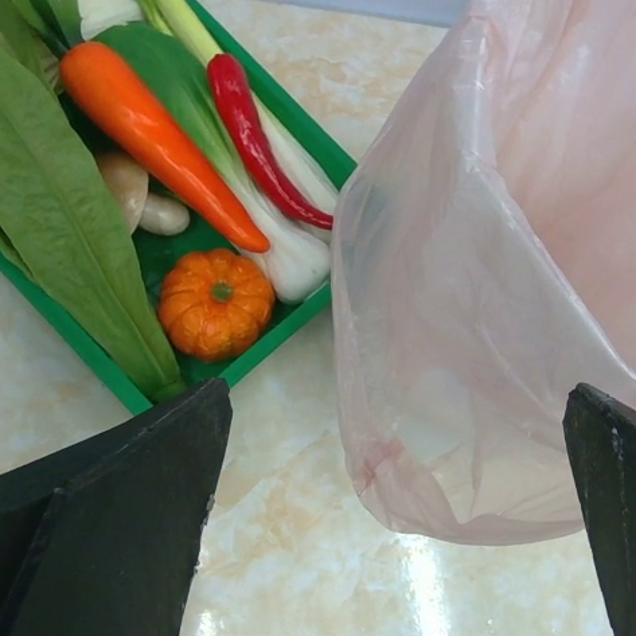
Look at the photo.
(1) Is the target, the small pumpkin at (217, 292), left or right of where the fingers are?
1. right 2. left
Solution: 2
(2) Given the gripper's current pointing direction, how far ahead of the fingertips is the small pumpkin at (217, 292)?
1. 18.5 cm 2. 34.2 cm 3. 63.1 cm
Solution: 1
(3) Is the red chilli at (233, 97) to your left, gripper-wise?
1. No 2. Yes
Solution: 2
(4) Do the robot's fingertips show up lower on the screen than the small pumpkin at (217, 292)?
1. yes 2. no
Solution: 1
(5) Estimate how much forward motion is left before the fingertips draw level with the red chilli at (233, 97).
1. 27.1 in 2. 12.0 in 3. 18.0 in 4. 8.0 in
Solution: 2
